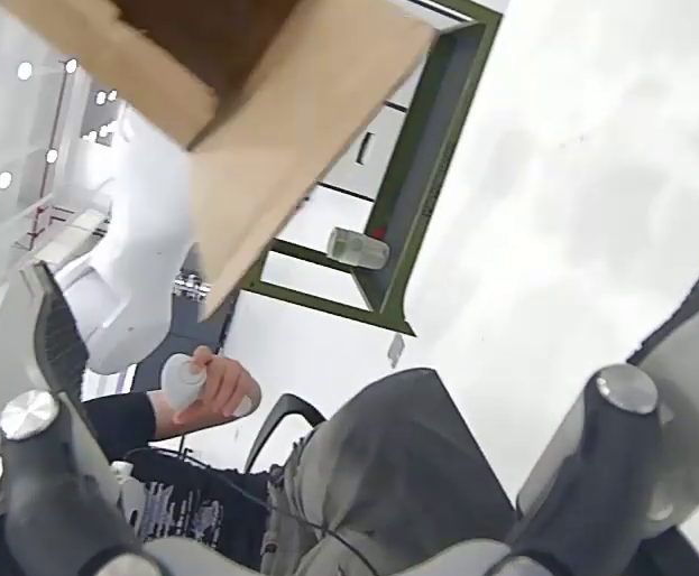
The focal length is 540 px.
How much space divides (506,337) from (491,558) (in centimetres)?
39.5

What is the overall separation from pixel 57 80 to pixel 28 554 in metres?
7.312

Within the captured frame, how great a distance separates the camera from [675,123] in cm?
30.7

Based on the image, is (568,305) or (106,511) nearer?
(106,511)

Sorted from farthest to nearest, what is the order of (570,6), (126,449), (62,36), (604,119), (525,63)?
(126,449) → (525,63) → (570,6) → (604,119) → (62,36)

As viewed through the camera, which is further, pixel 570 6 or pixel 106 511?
pixel 570 6

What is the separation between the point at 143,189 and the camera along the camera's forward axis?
0.437 m

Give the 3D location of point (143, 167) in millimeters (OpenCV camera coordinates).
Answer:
(-173, -98, 428)

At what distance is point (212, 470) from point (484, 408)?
52.6cm

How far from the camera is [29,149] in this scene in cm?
598.4

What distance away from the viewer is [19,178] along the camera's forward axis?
601.3cm

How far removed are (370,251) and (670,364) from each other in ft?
3.928

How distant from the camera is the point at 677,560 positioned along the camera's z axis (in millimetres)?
84

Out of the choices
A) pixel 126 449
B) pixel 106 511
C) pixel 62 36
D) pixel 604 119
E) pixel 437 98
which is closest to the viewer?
pixel 106 511

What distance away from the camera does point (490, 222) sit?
1.665ft

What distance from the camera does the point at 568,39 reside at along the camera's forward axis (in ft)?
1.417

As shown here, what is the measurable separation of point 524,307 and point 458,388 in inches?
4.56

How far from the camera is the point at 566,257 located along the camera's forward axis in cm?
39.0

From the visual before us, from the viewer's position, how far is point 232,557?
766mm

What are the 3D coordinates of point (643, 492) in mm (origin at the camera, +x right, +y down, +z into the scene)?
(38, 27, 71)

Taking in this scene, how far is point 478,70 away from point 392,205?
0.423 metres

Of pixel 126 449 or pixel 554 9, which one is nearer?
pixel 554 9

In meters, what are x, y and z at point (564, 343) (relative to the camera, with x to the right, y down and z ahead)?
(0.144, 0.038, 0.373)
